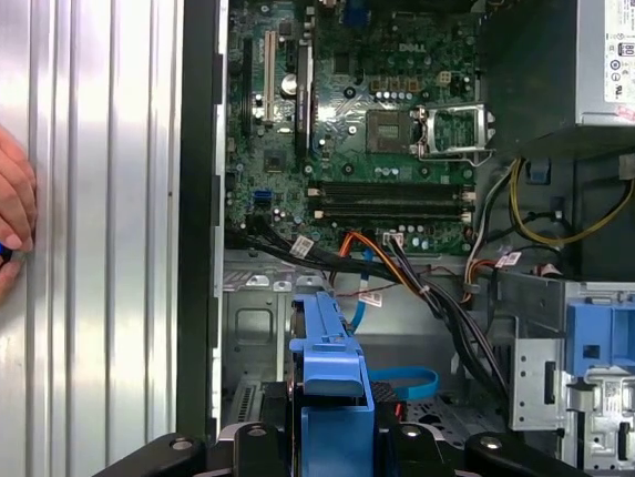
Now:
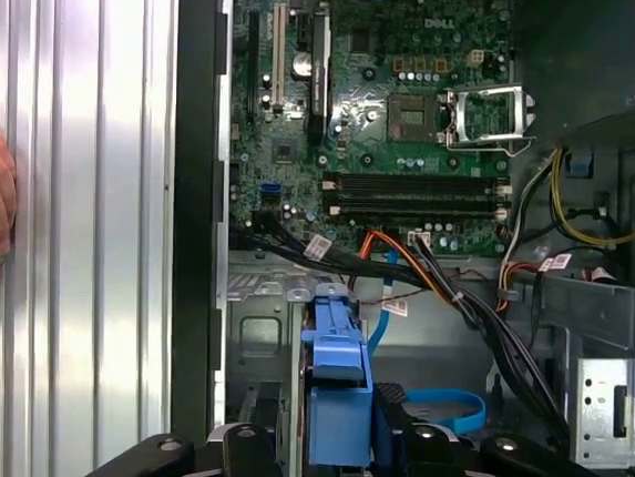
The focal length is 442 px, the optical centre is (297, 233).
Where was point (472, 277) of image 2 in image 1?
[442, 273]
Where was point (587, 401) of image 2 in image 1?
[523, 374]
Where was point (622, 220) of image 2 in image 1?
[576, 221]
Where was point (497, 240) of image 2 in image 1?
[463, 240]
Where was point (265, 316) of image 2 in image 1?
[258, 308]
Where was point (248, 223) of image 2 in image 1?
[243, 225]
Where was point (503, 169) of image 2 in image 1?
[469, 177]
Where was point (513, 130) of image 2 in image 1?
[477, 143]
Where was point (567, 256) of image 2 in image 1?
[518, 254]
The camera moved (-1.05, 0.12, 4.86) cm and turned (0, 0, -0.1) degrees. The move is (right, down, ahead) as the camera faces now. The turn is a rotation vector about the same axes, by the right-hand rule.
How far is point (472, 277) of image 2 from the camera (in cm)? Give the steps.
In image 1: (442, 273)
Lens distortion: small
With the camera's turn undone = (442, 273) rotated by (0, 0, 0.1) degrees = (442, 273)
Disparity in x = 442 − 472 = -30 px
Pixels from centre = 442 − 297 = 145 px
Depth = (focal length × move right − pixels from centre × move ahead) / disparity = (442 × (-1.05) − 145 × 4.86) / (-30) = (-464.1 − 704.7) / (-30) = -1168.8 / (-30) = 39.0 cm
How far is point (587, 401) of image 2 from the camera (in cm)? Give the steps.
In image 1: (523, 374)
Lens distortion: small
With the camera's turn undone = (523, 374) rotated by (0, 0, 0.1) degrees = (523, 374)
Disparity in x = 523 − 587 = -64 px
Pixels from centre = 523 − 297 = 226 px
Depth = (focal length × move right − pixels from centre × move ahead) / disparity = (442 × (-1.05) − 226 × 4.86) / (-64) = (-464.1 − 1098.36) / (-64) = -1562.46 / (-64) = 24.4 cm
